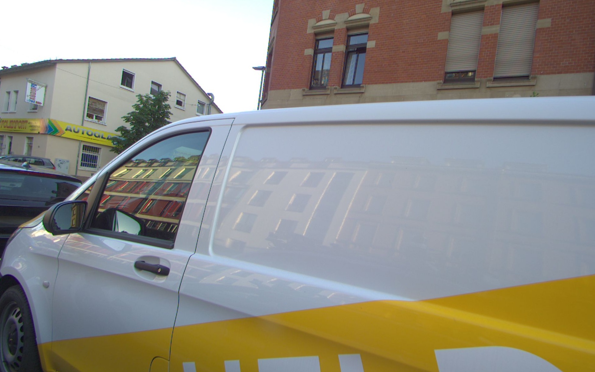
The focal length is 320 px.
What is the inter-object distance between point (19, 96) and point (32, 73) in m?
2.51

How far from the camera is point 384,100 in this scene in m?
1.14

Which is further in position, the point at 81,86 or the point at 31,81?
the point at 81,86

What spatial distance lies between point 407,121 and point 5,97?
3589cm

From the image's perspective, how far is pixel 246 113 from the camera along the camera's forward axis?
152cm

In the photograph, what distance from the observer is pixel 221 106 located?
139cm

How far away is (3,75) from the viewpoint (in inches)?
1062

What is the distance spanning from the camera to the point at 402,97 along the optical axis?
108cm

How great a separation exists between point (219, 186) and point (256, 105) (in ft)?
1.32

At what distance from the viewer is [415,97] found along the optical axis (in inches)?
42.1

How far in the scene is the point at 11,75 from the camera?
85.8 feet

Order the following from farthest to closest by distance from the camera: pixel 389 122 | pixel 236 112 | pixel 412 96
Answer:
pixel 236 112
pixel 389 122
pixel 412 96

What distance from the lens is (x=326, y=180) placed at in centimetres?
119

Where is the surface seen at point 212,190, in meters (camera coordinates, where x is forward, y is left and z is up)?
(1.59, 0.42, -0.02)

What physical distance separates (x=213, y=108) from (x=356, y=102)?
628 mm

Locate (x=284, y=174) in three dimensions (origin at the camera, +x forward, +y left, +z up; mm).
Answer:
(1303, 52, 44)

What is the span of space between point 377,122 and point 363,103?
0.31 feet

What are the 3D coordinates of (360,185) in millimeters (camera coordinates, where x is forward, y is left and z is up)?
(1154, -227, 2)

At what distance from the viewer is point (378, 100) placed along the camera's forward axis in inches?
45.4

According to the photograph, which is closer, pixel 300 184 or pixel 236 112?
pixel 300 184

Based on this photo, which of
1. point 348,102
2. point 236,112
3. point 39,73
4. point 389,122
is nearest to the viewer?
point 389,122

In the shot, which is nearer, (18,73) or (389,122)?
(389,122)

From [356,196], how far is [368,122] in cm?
28
